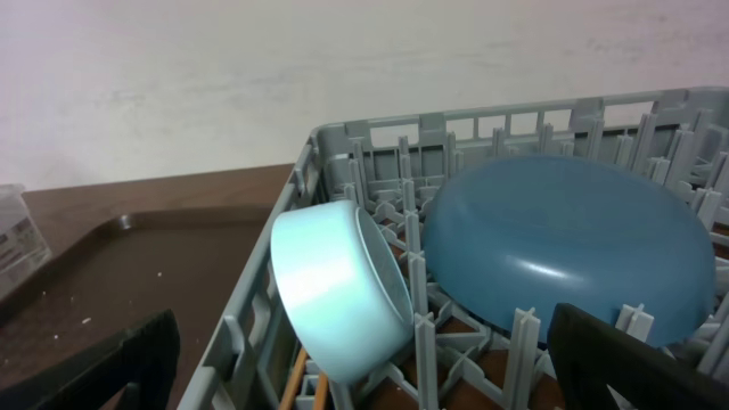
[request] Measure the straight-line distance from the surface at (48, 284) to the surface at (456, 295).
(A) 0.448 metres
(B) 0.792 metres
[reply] A
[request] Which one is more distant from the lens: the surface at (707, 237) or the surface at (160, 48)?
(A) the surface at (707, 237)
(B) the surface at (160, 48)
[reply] B
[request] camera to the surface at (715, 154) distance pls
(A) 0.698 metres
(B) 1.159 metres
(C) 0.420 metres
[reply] C
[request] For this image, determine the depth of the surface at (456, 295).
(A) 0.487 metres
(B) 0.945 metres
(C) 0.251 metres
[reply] C
